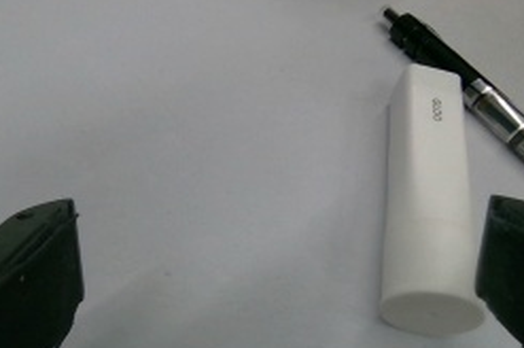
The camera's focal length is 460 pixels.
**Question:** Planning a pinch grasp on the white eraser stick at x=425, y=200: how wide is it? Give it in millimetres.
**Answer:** Around 22 mm, I'd say.

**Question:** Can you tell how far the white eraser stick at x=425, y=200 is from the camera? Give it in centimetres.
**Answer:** 12.5 cm or so.

